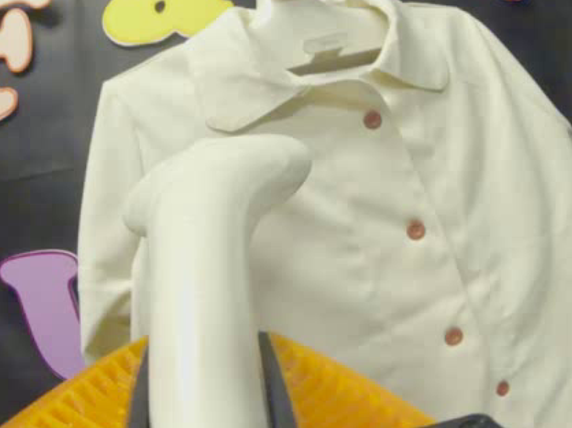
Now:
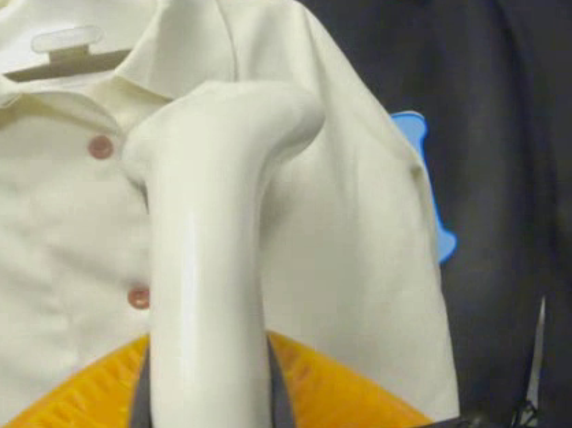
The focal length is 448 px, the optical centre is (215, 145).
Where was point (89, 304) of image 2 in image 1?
[390, 230]
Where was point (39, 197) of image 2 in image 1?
[346, 158]
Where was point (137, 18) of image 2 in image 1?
[375, 33]
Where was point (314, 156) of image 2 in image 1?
[509, 124]
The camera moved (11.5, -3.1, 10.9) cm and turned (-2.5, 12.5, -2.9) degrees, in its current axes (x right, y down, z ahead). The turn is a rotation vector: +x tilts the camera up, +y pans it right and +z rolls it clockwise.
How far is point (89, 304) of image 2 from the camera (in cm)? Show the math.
Match in image 1: (390, 230)
Lens distortion: too large to triangulate
Depth by eye ~ 20.3 cm
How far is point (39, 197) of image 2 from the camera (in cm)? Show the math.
Match in image 1: (346, 158)
Lens distortion: too large to triangulate
Depth by eye ~ 21.7 cm
